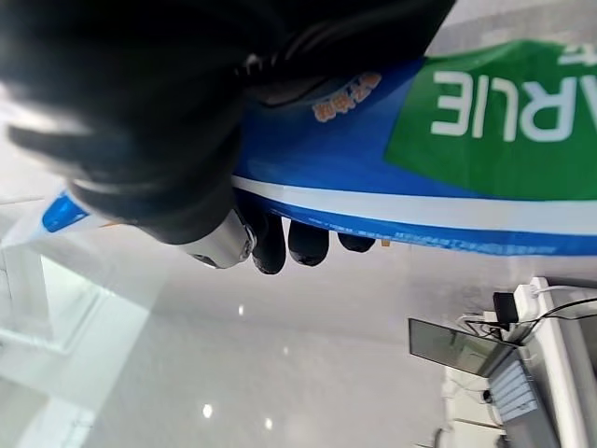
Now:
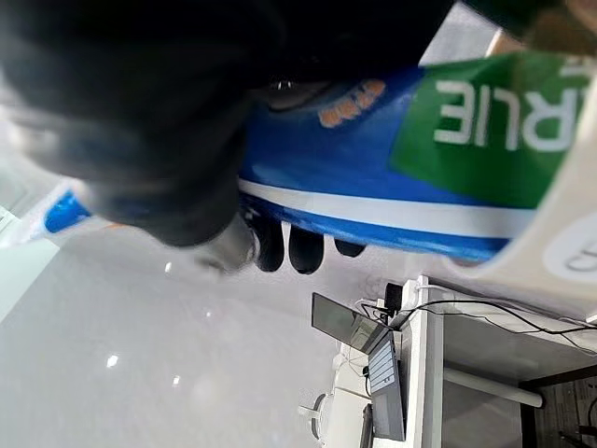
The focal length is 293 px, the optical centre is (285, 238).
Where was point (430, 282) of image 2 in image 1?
[550, 283]
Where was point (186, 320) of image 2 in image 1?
[272, 363]
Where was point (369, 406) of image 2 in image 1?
[503, 438]
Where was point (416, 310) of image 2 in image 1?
[541, 319]
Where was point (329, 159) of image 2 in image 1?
moved
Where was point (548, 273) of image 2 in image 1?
out of view
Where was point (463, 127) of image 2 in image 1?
moved
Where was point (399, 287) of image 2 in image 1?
[509, 294]
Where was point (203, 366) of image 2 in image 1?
[300, 409]
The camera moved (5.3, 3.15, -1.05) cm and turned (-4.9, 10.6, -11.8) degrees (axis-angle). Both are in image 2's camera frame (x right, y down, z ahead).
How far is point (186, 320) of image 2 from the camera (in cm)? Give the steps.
Same point in image 1: (272, 363)
Lens distortion: small
Without the rotation = (272, 363) rotated by (4.9, -10.6, 11.8) degrees = (195, 327)
Parallax in x = 195 - 186 = 9 px, too small to triangulate
Depth by eye ≈ 162.0 cm
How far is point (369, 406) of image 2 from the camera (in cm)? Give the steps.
Same point in image 1: (503, 438)
Lens distortion: small
Without the rotation = (503, 438) rotated by (4.9, -10.6, 11.8) degrees = (385, 416)
Parallax in x = 385 - 369 = 16 px
Pixels from centre = 385 - 285 = 100 px
Depth = (focal length · move right - pixels from centre · move ahead) / parallax = (293 · 5.3 - 100 · (-1.05)) / 16 = (1552.9 - (-105)) / 16 = 1657.9 / 16 = 103.6 cm
